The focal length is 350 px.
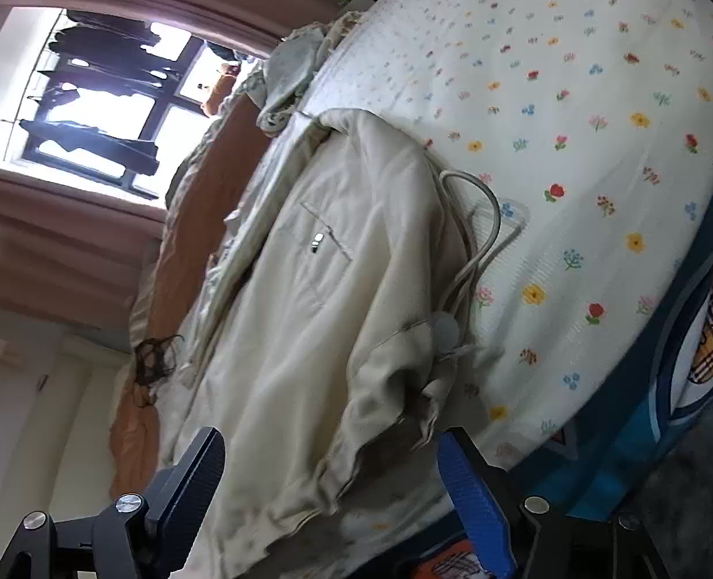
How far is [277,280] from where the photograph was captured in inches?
10.94

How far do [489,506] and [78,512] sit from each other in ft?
5.622

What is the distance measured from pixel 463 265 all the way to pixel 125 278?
6.770ft

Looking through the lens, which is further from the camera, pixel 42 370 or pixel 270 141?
pixel 42 370

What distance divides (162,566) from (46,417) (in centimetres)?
202.4

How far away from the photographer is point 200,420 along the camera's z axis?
364 millimetres

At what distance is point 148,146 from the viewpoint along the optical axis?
1.810 metres

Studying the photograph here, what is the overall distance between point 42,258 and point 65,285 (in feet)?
0.736

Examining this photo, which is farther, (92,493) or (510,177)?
(92,493)

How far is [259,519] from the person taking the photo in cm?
14.6

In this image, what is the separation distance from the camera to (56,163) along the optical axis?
1880 mm

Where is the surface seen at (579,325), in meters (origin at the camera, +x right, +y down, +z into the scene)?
(0.076, 0.009, 0.103)

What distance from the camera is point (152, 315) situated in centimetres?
103.6

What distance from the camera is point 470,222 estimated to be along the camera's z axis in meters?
0.131

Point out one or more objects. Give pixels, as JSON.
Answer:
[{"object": "jacket", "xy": [322, 302]}]

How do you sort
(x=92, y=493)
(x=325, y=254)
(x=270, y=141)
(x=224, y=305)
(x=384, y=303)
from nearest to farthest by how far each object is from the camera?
1. (x=384, y=303)
2. (x=325, y=254)
3. (x=224, y=305)
4. (x=270, y=141)
5. (x=92, y=493)

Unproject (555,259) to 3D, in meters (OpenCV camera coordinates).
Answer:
(0.066, -0.012, 0.104)

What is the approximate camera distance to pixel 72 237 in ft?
4.801
